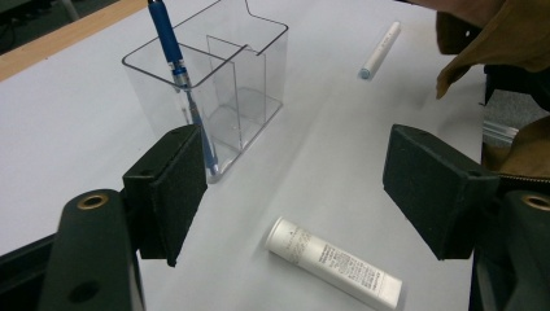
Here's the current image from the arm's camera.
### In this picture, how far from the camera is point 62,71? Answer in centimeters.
33.9 centimeters

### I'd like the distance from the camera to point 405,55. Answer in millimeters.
377 millimeters

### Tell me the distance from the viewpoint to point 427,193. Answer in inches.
3.4 inches

